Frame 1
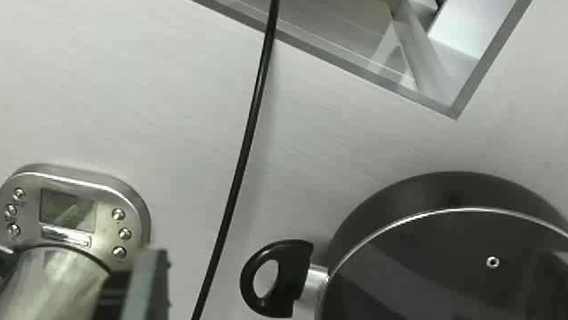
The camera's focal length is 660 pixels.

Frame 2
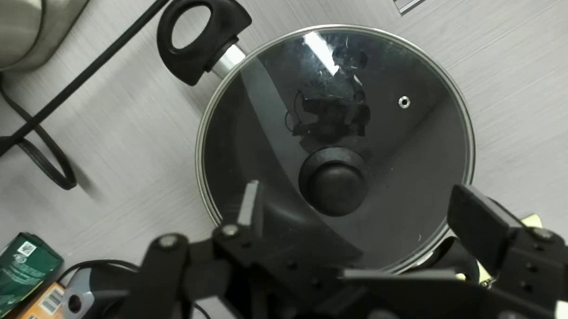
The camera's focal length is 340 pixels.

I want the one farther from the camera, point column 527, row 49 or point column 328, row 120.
point column 527, row 49
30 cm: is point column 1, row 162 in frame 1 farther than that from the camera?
yes
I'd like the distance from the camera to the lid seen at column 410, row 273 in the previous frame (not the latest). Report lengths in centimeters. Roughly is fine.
56 cm
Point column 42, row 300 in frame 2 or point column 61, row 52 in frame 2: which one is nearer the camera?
point column 61, row 52 in frame 2
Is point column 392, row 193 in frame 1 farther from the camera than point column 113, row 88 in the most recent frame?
yes
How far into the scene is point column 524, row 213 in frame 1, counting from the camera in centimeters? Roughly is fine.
53 cm
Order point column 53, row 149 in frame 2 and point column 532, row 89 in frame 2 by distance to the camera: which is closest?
point column 532, row 89 in frame 2
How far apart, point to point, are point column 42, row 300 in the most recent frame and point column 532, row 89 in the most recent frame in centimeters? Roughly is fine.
69 cm
